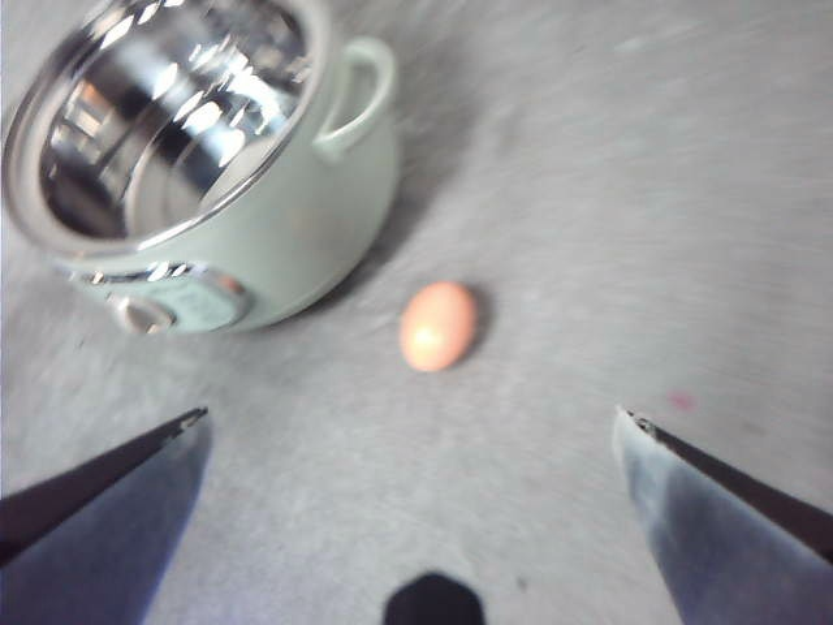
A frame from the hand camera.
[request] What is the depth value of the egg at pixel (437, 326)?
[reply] Approximately 35.1 cm.
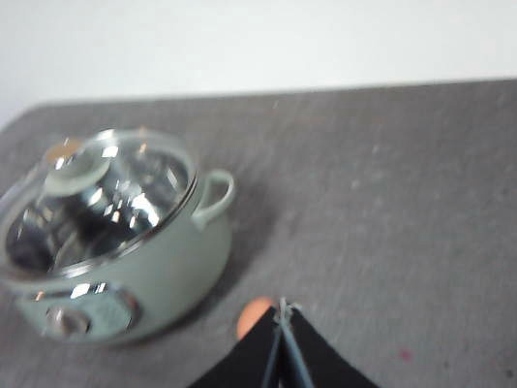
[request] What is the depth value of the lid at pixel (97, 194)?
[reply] Approximately 53.5 cm.
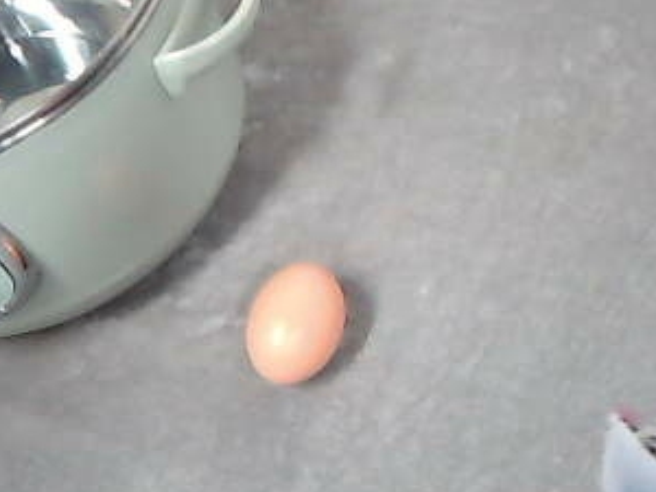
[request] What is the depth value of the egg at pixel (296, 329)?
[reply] Approximately 42.6 cm.
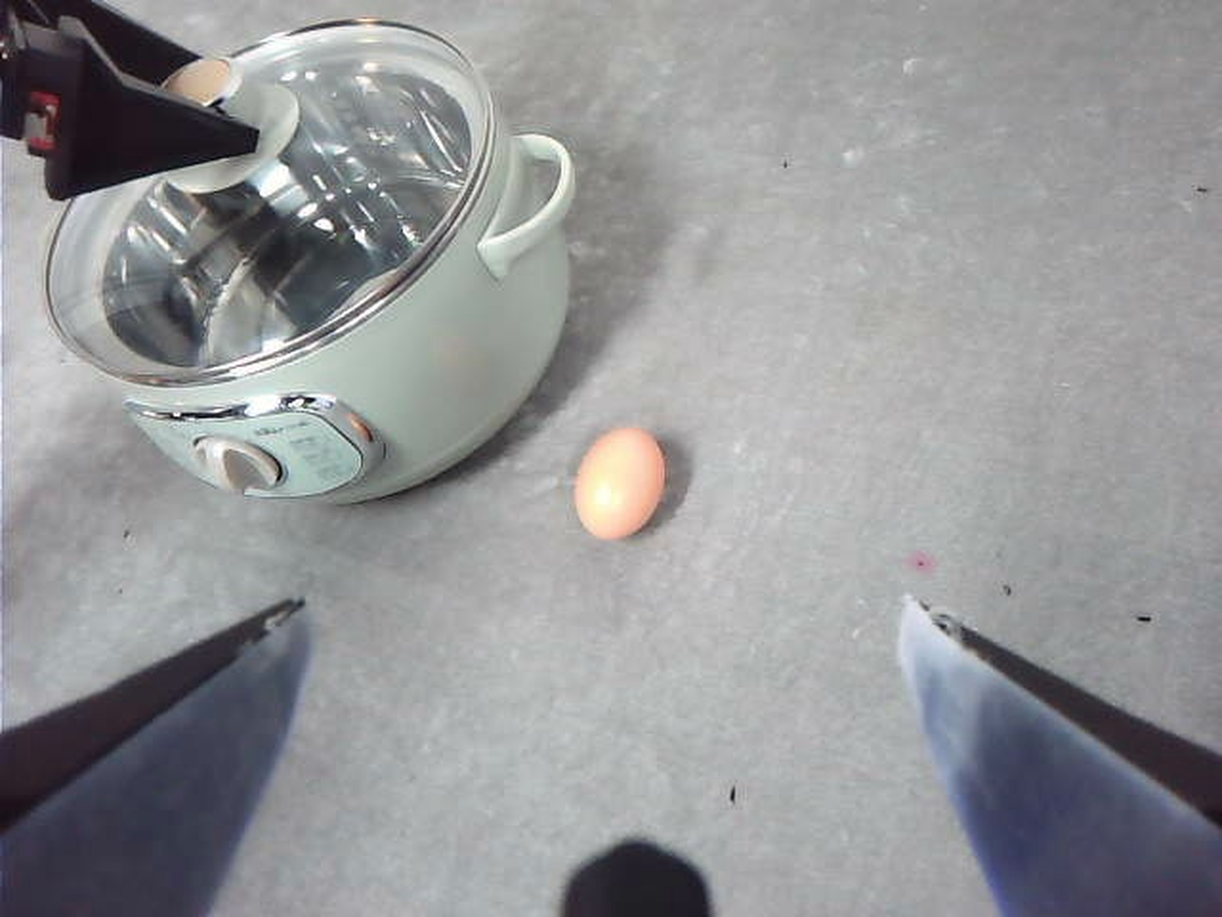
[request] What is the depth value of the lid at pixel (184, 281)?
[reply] Approximately 48.3 cm.
